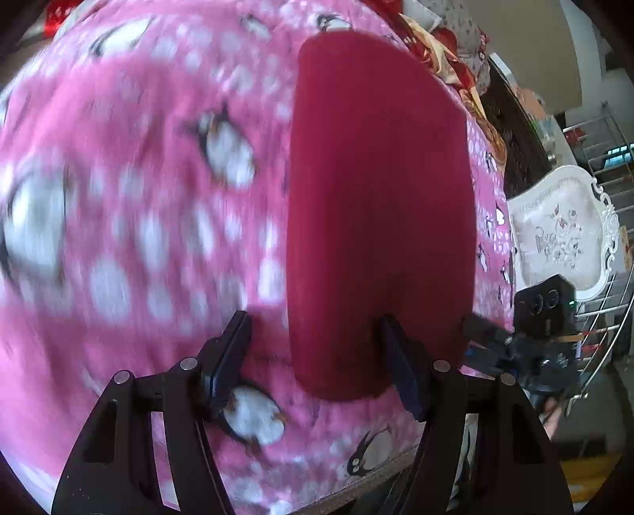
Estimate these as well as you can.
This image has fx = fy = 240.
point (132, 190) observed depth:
8.0 cm
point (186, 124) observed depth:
9.9 cm
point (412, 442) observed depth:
17.0 cm
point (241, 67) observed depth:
12.2 cm
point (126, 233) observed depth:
7.7 cm
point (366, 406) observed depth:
14.7 cm
